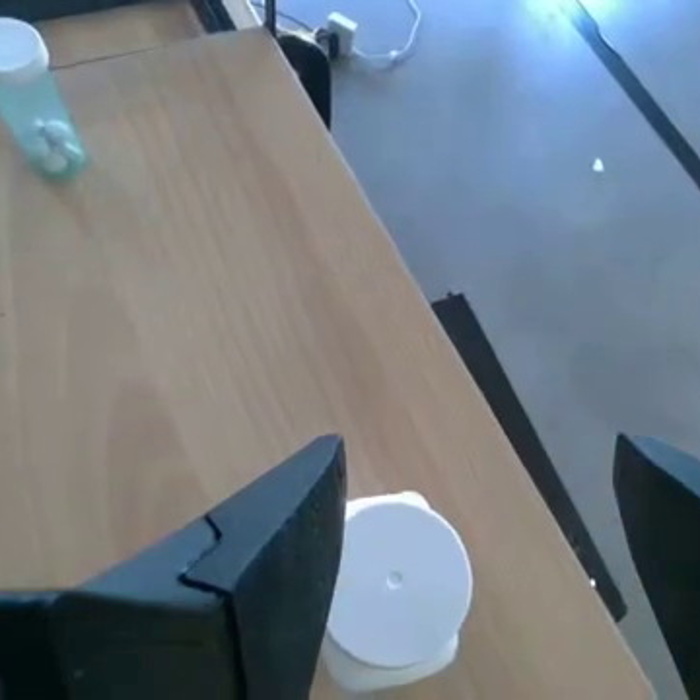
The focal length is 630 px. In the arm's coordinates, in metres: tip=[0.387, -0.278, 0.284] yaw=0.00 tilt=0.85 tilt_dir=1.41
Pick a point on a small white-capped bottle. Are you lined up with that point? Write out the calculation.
Small white-capped bottle: at (4, 51)
Spot straight below the gripper: (430, 528)
Error right in the image: about -0.148 m
Error up in the image: about 0.159 m
Image right, in the arm's axes = (cos(yaw), sin(yaw)) = (cos(0.00), sin(0.00)) = (1.000, 0.000)
Image up, in the arm's axes = (-sin(yaw), cos(yaw)) = (0.000, 1.000)
Move = error right * image right + error up * image up = -0.148 * (1.000, 0.000) + 0.159 * (0.000, 1.000) = (-0.148, 0.159) m
Goal = tip + move = (0.387, -0.278) + (-0.148, 0.159) = (0.239, -0.119) m
Distance to move = sqrt((-0.148)^2 + 0.159^2) = 0.217 m
Lined up (within 0.02 m)? 0.217 >= 0.02, so no
